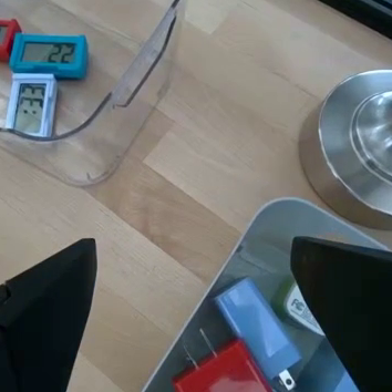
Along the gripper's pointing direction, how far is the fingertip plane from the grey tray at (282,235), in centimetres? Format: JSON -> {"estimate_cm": 11.2}
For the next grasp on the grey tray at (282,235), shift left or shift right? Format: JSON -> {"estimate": "right"}
